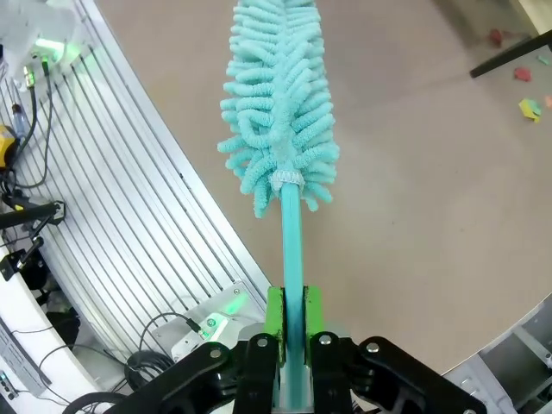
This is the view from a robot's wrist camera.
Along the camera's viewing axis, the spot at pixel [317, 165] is 0.16 meters out.
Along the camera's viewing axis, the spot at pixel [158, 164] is 0.55 meters out.
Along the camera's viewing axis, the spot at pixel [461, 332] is 0.37 meters out.
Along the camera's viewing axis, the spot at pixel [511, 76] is 0.29 meters out.
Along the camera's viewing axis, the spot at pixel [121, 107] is 0.55 meters out.
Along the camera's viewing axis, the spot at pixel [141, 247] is 0.59 meters out.
